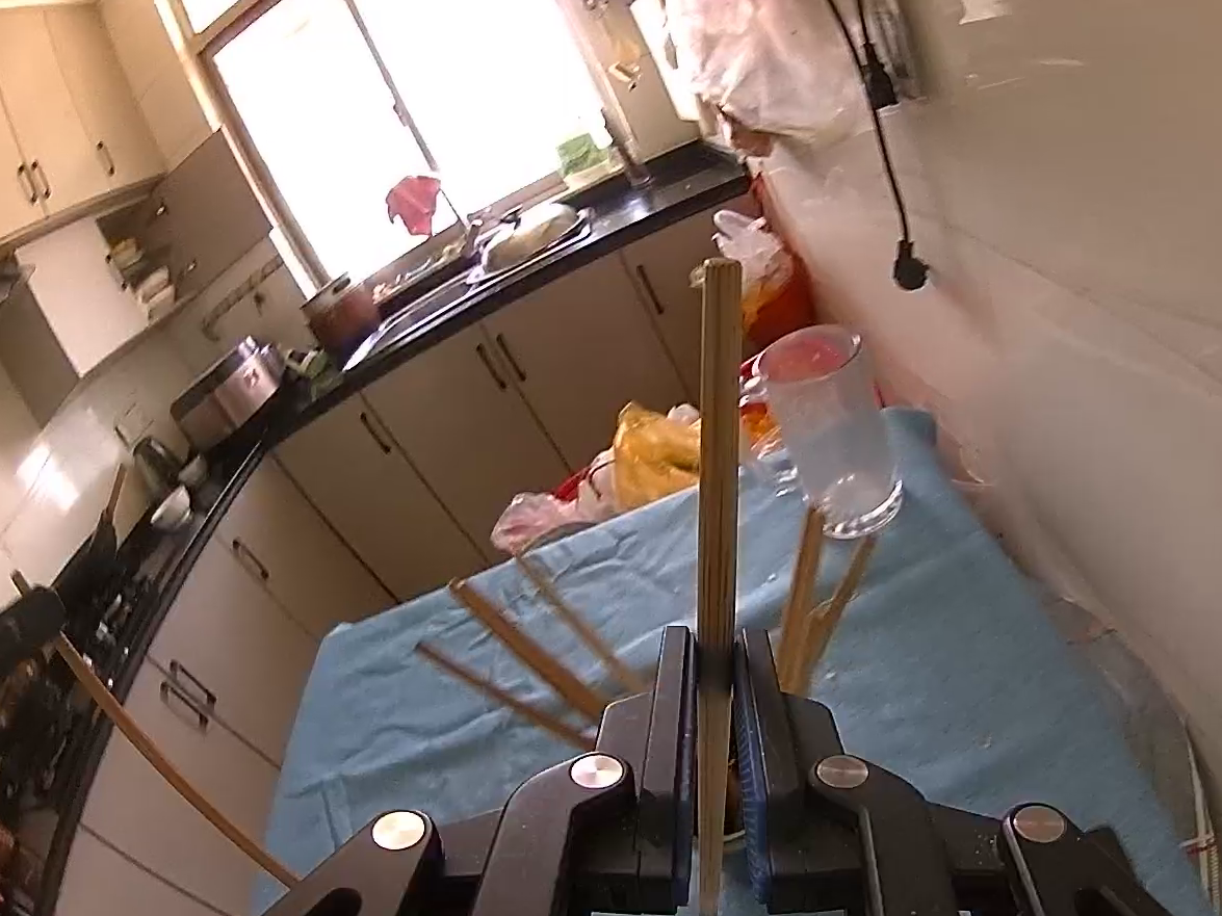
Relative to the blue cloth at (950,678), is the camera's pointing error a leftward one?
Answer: yes
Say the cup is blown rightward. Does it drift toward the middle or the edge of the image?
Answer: the edge
